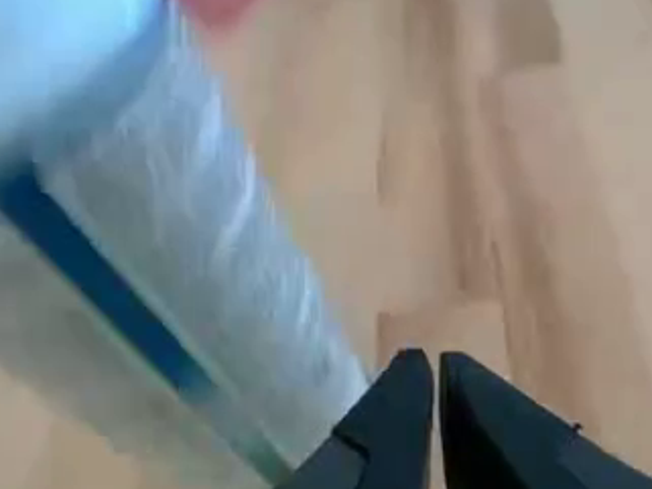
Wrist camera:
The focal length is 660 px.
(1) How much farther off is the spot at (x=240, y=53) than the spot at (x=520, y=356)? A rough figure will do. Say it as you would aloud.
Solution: seventeen centimetres
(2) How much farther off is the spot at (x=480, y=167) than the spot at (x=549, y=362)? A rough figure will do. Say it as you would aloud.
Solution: six centimetres
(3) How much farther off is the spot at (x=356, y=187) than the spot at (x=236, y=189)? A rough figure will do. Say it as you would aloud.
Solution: sixteen centimetres
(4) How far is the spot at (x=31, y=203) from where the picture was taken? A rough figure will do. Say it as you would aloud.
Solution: ten centimetres
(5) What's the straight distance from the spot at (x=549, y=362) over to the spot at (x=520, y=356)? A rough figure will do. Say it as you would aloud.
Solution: one centimetre
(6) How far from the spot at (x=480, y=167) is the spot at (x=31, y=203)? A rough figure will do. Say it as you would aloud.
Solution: twenty-one centimetres
